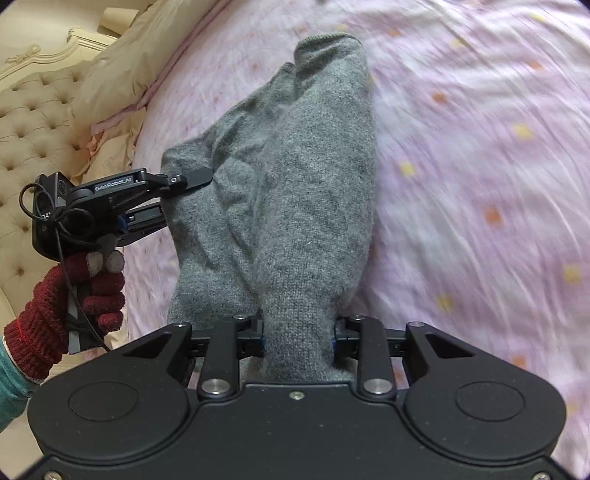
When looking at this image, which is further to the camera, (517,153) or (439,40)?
(439,40)

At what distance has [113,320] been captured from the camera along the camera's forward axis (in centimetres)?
23.9

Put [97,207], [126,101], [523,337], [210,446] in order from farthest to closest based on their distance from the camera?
[126,101]
[97,207]
[523,337]
[210,446]

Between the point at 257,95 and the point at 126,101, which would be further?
the point at 126,101

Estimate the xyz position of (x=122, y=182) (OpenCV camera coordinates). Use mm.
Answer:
(-159, -53, 207)

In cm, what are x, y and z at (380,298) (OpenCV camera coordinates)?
(5.5, 3.9, 18.0)

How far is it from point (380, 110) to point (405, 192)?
0.071 metres

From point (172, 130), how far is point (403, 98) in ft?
1.545

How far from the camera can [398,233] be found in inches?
6.91

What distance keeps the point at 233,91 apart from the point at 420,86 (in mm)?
275

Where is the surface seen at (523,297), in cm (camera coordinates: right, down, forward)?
(13.1, 3.2, 11.9)

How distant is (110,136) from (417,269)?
3.274 ft

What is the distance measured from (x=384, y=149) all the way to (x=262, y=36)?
0.298m

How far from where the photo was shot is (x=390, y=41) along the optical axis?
18.8 cm

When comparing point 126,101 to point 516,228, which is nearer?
point 516,228

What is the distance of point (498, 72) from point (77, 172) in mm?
1310

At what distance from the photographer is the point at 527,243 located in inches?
4.70

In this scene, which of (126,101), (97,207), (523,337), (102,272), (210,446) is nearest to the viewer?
(210,446)

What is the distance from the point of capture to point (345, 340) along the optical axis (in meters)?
0.101

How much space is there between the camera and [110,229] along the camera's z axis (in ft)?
0.798

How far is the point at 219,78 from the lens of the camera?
15.23 inches

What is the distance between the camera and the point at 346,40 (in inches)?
6.56

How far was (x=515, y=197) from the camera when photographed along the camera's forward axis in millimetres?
124
